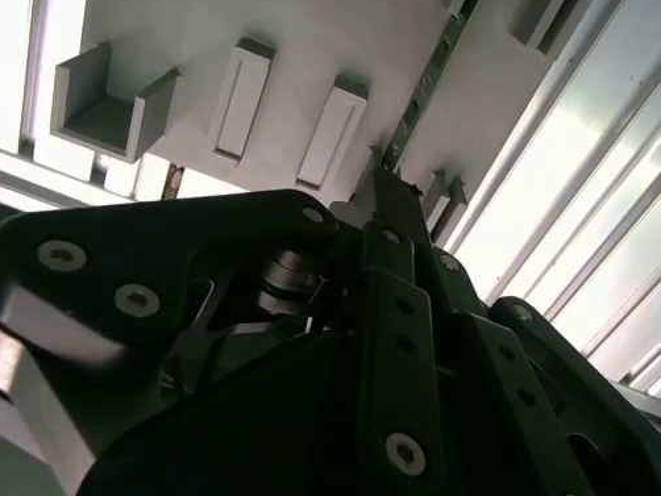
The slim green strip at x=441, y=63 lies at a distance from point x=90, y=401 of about 20 cm.
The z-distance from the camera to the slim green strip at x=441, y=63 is 23 cm.
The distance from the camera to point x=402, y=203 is 15 cm.
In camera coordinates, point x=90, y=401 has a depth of 7 cm.
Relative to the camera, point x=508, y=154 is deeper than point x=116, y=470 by 21 cm.
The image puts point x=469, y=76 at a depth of 24 cm.
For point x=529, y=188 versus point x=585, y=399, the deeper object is point x=529, y=188.
